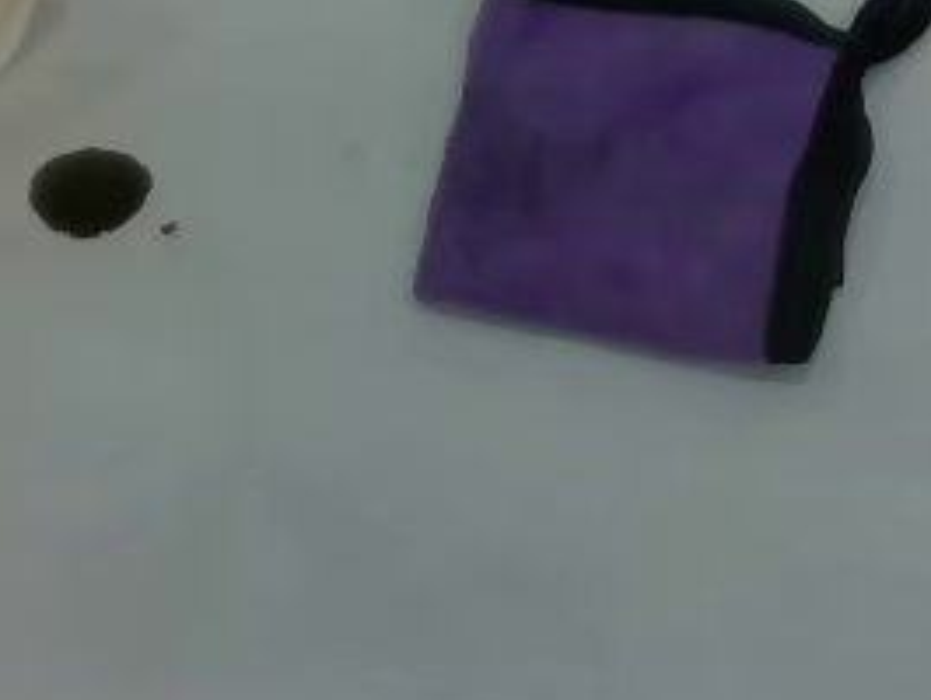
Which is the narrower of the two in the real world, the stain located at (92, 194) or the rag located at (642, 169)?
stain
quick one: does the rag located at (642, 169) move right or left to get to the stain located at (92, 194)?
left
